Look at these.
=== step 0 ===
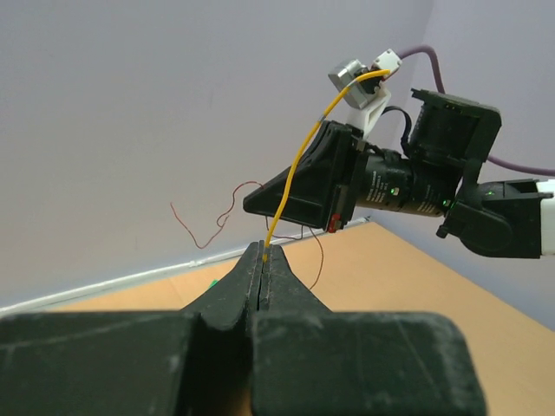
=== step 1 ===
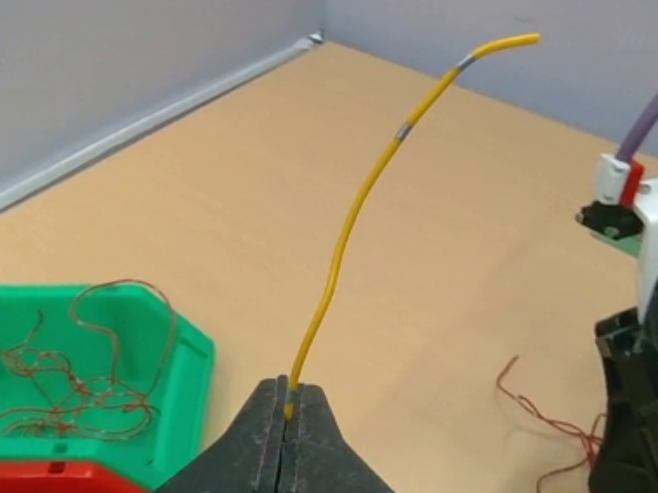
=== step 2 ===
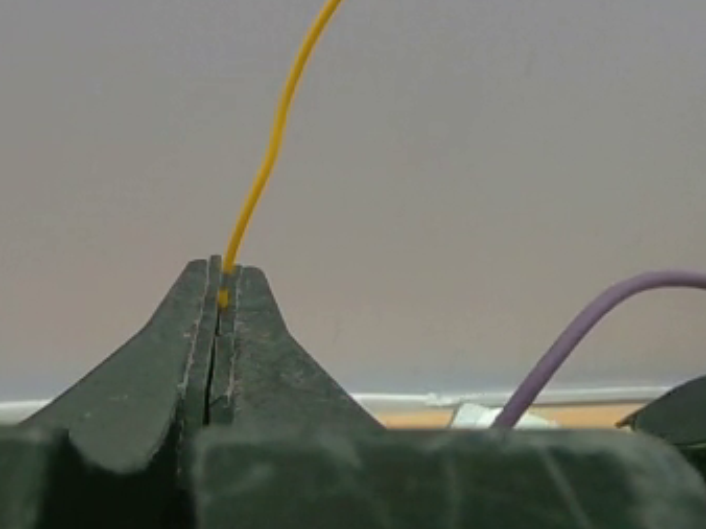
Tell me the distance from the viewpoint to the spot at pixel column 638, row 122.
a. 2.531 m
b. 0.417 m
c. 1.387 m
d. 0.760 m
d
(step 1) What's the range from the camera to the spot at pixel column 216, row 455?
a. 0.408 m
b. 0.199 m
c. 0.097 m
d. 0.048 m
c
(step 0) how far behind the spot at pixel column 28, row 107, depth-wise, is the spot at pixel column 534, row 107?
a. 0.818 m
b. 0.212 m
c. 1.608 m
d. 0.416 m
b
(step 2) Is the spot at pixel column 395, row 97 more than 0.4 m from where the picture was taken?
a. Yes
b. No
a
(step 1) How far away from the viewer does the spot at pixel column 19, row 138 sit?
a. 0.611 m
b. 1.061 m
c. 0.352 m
a
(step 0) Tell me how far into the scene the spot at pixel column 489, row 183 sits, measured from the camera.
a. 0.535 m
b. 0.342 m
b
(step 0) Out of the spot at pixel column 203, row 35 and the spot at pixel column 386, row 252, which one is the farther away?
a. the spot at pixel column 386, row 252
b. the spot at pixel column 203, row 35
a
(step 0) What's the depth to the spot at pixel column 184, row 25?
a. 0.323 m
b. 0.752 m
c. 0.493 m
c
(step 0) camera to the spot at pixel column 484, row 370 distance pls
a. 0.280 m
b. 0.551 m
b
